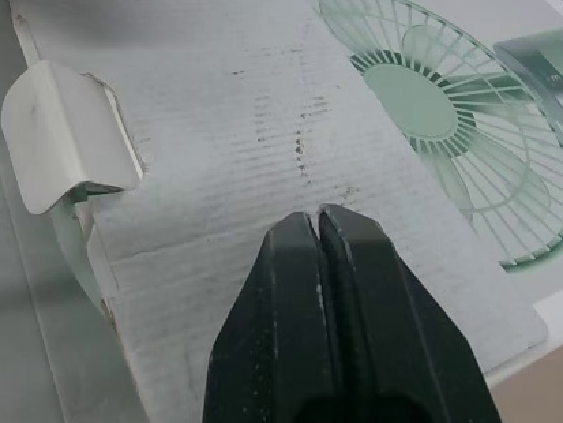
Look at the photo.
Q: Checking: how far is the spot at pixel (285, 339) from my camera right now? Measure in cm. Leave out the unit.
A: 6.5
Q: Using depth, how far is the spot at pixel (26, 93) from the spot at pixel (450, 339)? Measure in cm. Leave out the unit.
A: 9.6
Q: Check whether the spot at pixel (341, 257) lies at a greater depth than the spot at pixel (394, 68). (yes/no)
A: no
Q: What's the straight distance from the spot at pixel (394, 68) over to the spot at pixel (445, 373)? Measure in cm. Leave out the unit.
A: 11.9
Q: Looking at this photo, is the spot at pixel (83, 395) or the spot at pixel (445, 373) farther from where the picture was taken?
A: spot at pixel (83, 395)
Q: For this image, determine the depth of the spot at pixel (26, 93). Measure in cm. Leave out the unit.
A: 11.2
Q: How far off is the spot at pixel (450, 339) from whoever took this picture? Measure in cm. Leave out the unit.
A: 6.9
